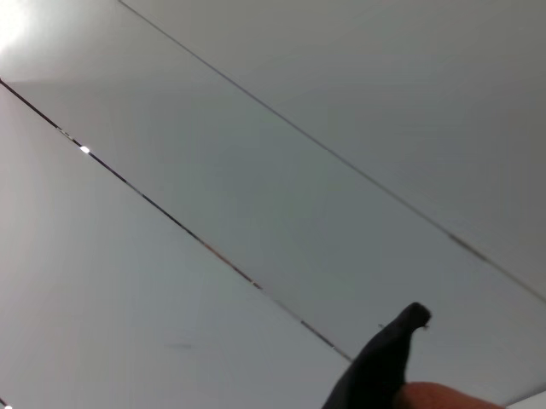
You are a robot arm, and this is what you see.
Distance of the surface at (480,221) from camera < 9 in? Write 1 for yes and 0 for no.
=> 0
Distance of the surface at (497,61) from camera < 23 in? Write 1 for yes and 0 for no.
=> 1
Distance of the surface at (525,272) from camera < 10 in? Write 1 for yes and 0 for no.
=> 0
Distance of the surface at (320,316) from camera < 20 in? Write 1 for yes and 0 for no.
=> 0
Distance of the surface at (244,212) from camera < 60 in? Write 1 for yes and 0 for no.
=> 1
